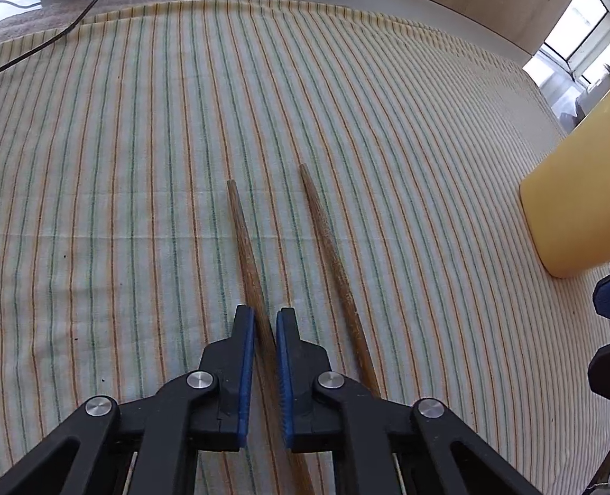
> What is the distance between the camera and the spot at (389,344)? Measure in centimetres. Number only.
14.5
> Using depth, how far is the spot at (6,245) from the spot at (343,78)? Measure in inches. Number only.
9.0
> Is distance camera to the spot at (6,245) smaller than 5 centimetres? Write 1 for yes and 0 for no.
0
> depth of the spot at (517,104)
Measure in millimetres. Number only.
314
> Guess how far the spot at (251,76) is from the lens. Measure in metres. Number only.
0.181
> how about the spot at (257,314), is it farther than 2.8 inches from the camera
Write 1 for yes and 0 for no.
1
